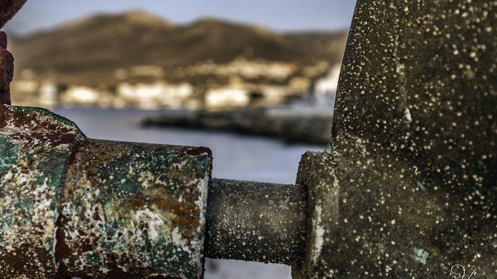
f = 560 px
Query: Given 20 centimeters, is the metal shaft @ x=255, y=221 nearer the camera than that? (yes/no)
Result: no
